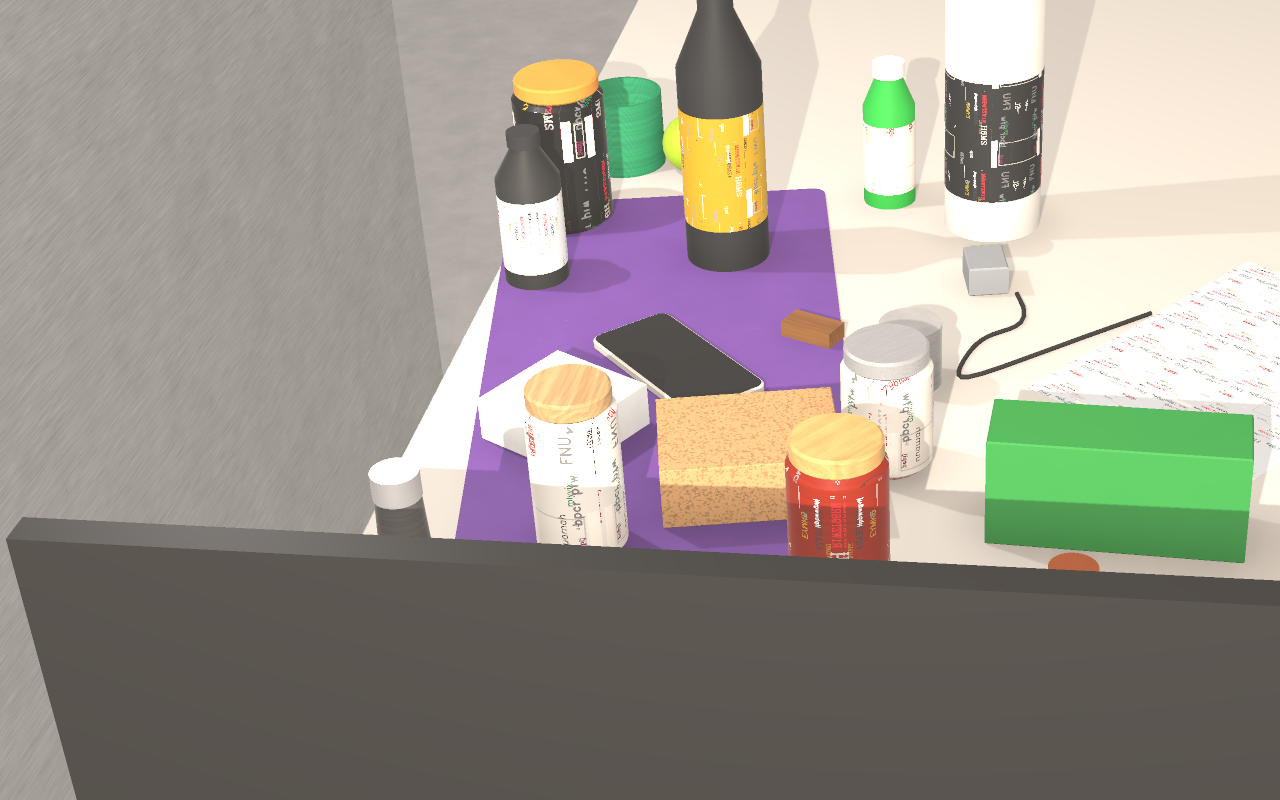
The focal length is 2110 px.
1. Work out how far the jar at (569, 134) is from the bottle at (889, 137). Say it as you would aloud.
thirty centimetres
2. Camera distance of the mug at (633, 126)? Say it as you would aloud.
two hundred nine centimetres
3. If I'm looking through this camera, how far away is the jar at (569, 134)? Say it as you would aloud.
one hundred ninety-five centimetres
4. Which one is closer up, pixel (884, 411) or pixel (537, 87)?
pixel (884, 411)
